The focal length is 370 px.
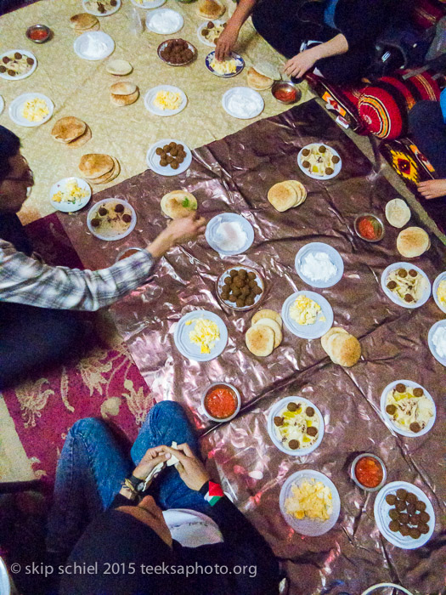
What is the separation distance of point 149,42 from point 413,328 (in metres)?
3.33

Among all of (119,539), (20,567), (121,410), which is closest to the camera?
(119,539)

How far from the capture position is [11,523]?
211 cm

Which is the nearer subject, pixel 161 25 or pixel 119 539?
pixel 119 539

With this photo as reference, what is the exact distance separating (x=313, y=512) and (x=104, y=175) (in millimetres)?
2601

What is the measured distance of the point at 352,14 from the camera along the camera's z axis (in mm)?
2891

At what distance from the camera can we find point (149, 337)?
242 centimetres

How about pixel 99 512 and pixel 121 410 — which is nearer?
pixel 99 512

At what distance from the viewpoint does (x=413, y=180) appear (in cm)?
290

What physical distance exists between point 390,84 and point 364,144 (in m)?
0.46

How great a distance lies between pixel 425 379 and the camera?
236 cm

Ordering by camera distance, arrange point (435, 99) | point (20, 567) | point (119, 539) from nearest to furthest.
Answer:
point (119, 539)
point (20, 567)
point (435, 99)

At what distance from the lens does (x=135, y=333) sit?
2.44 m

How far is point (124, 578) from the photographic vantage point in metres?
1.30

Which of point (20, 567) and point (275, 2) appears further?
point (275, 2)

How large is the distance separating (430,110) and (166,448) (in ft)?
9.79

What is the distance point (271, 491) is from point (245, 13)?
362cm

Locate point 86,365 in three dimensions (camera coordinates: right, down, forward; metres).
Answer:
(-0.92, 0.46, 2.52)

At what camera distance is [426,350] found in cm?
242

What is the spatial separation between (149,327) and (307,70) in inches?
99.9

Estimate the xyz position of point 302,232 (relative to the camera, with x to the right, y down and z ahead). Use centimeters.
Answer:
(57, -47, 271)

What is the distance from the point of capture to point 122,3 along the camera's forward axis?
140 inches

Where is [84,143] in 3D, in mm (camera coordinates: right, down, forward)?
(-1106, -1232, 2992)
